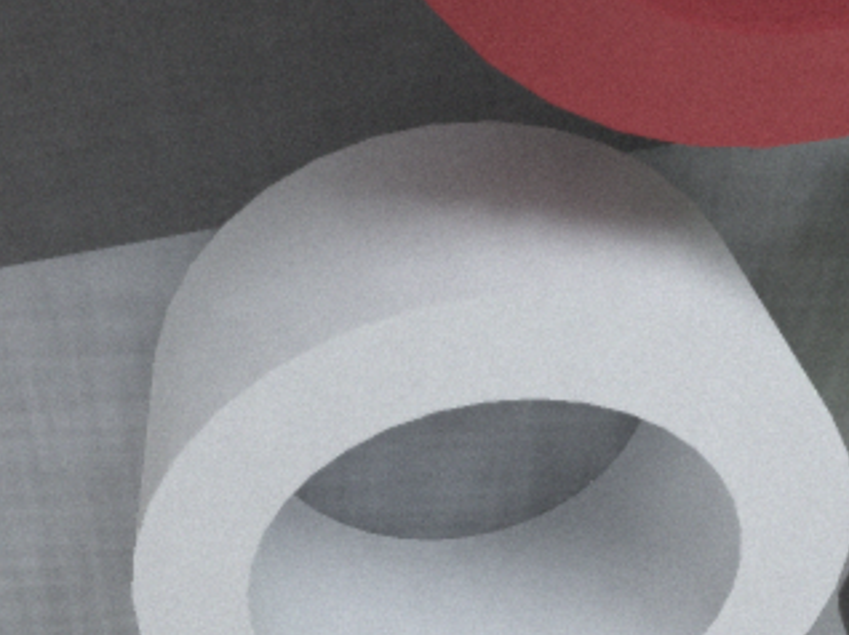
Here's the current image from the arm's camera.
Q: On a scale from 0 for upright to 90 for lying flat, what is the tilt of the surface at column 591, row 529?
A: 0°.
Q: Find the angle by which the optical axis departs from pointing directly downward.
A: 35°.
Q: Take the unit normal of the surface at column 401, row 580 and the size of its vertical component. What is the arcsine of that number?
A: 0°.
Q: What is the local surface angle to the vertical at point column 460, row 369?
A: 90°.
